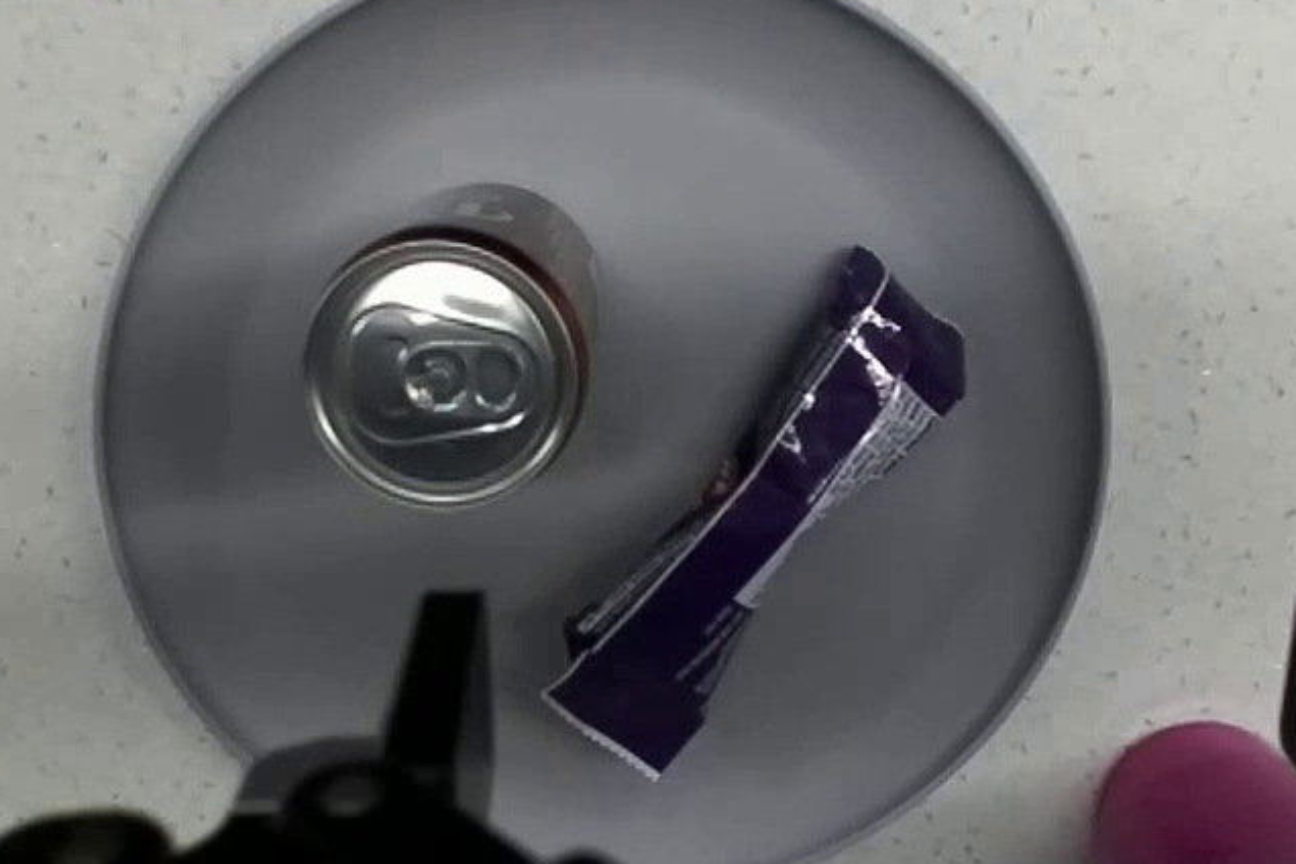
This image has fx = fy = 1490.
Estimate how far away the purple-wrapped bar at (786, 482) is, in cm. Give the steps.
Real size ≈ 14.2 cm
Edge pixels: (591, 737), (921, 307)
Size in the image = √((921 − 591)² + (737 − 307)²) = 542 px
Distance from the camera = focal length × real size / size in the image = 1490 × 14.2 / 542 = 39.0 cm
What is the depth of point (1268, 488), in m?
0.410
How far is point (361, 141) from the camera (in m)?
0.376
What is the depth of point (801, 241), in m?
0.387
